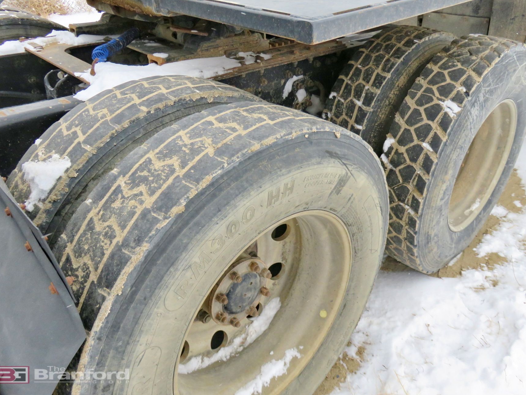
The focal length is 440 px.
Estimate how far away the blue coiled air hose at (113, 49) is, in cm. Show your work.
Opposite edges: (90, 72), (139, 29)
Physical span: about 31.6 cm
Span in the image = sqrt((139 - 90)^2 + (72 - 29)^2) = 65 px
Distance = focal length * physical span / span in the image = 440 * 31.6 / 65 = 213.9 cm
